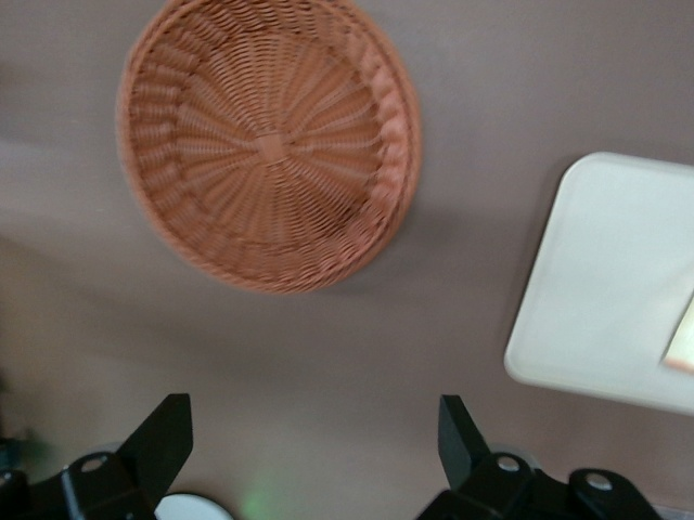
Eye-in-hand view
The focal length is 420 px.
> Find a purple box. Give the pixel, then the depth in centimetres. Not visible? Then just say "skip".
skip
